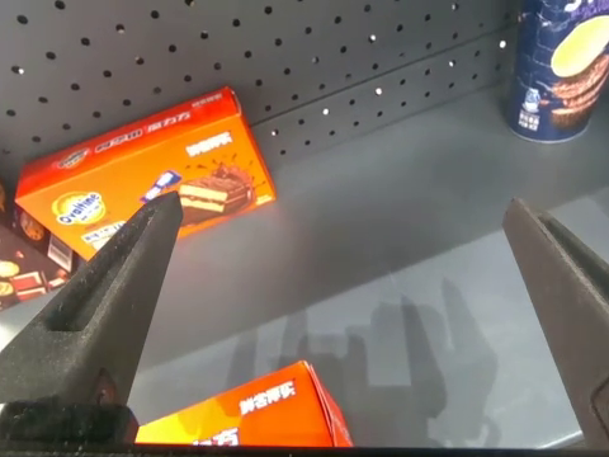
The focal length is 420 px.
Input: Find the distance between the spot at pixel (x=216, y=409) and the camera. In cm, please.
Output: 17.6 centimeters
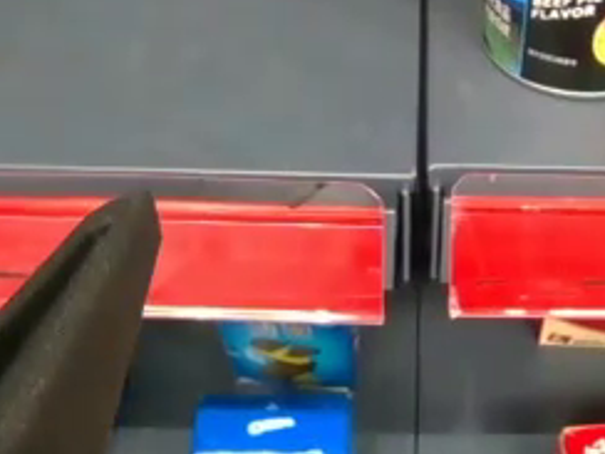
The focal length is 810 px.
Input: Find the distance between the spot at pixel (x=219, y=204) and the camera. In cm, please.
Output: 25.5 centimeters
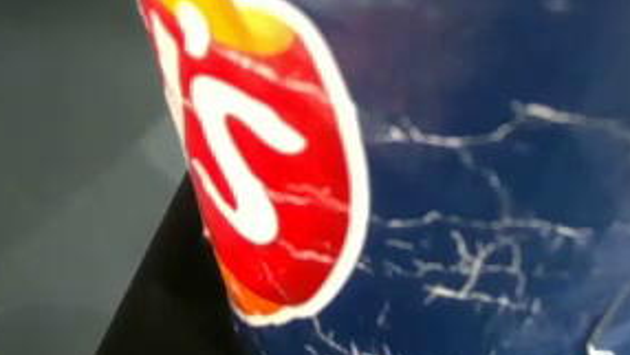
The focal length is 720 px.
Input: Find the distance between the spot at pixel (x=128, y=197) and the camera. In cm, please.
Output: 28.2 centimeters
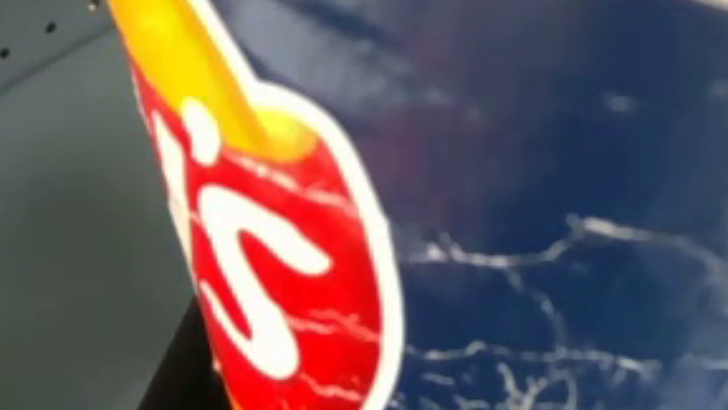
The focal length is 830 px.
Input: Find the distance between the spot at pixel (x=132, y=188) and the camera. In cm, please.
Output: 34.8 centimeters
